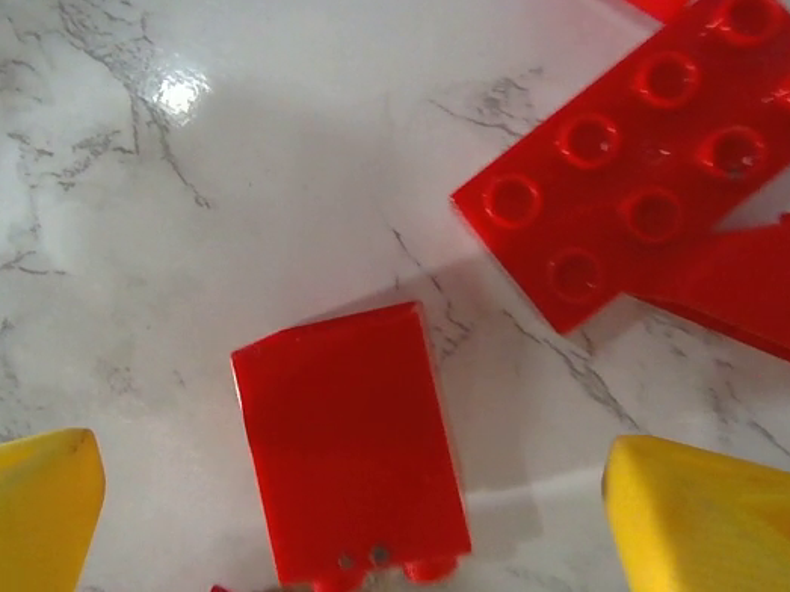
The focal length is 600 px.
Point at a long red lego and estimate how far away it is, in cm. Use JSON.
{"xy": [630, 175], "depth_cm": 9.8}
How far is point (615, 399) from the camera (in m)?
0.12
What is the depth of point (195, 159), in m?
0.13
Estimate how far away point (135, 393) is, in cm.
13.2
